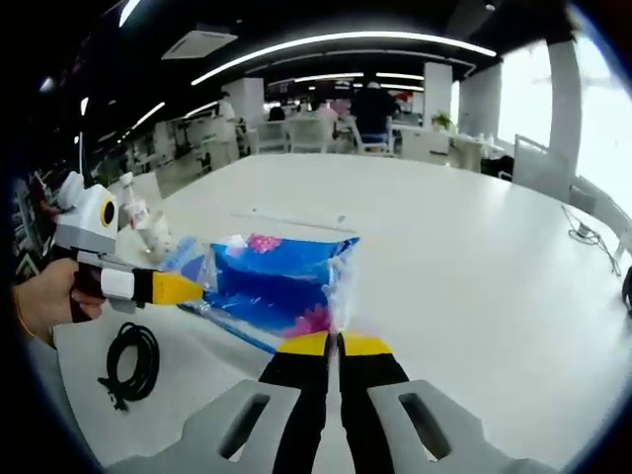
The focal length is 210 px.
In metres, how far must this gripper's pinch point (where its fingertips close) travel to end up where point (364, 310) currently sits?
0.101

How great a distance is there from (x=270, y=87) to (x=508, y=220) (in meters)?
3.744

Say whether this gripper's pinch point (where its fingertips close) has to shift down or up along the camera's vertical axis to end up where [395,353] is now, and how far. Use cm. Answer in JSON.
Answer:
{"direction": "down", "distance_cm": 5.4}

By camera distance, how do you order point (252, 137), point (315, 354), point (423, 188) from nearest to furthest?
point (315, 354) → point (423, 188) → point (252, 137)

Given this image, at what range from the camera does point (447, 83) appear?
3.470 metres

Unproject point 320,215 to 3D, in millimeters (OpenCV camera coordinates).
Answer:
(-16, -48, 404)

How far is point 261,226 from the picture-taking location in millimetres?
384

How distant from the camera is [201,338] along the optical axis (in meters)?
0.188

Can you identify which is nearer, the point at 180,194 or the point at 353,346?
the point at 353,346

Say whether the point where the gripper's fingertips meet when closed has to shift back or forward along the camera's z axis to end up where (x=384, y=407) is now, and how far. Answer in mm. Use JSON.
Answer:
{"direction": "back", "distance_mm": 83}

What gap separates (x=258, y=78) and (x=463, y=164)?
543.4 centimetres

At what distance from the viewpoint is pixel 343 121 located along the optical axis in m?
2.475

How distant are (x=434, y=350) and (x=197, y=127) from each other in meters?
6.134

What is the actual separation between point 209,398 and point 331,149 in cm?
261.3

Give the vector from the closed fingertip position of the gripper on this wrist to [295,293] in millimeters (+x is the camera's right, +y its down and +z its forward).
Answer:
(-34, -19, 11)

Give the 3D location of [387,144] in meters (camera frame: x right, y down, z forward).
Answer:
(0.751, -1.222, 2.400)

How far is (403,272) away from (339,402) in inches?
7.26

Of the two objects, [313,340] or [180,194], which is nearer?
[313,340]

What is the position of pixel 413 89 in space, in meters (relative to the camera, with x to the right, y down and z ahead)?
(2.245, -4.014, 4.147)

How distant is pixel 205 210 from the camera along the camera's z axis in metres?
0.471

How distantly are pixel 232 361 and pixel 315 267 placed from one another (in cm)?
13.9

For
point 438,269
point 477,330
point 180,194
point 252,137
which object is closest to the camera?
point 477,330

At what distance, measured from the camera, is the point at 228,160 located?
3.055 meters

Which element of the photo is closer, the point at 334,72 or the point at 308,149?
the point at 308,149

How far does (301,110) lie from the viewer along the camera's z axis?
282.2 centimetres

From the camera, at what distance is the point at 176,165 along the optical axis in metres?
3.978

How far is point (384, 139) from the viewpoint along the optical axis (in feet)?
7.641
